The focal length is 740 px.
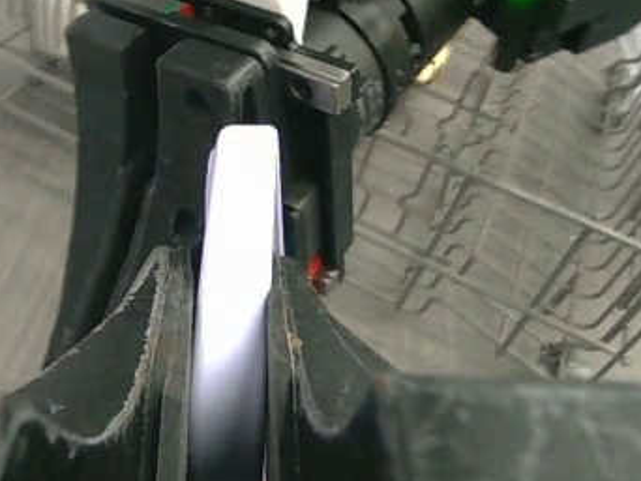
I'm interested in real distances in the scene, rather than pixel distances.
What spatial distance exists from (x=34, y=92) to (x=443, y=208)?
1.086 ft

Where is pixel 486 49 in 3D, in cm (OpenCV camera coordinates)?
(16.3, -19.0, 73.6)

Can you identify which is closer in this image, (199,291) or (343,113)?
(199,291)

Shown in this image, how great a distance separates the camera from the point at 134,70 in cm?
17.4

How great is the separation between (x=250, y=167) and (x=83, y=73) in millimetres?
75

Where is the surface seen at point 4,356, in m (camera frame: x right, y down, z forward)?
(-0.181, 0.067, 0.412)

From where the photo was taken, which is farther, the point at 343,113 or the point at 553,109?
the point at 553,109

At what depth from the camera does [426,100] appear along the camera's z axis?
2.156 ft

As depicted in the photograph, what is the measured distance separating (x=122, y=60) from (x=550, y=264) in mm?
457

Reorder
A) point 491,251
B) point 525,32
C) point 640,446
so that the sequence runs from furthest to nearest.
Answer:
point 491,251, point 525,32, point 640,446

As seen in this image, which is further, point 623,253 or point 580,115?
point 580,115

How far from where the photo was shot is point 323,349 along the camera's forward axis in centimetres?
9.4

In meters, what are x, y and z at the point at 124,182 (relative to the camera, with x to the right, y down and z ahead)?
(-0.051, -0.015, 0.188)

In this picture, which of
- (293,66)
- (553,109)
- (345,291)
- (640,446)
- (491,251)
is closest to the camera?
(640,446)

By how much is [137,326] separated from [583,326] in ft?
1.598

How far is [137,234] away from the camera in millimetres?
195

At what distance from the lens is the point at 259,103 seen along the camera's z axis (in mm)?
168

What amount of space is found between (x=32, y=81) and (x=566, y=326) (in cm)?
43.8

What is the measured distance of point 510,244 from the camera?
573 millimetres

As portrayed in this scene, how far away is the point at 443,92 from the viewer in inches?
26.37

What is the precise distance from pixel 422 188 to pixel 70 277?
0.419m

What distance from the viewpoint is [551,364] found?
0.510m

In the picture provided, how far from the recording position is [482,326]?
51.6cm
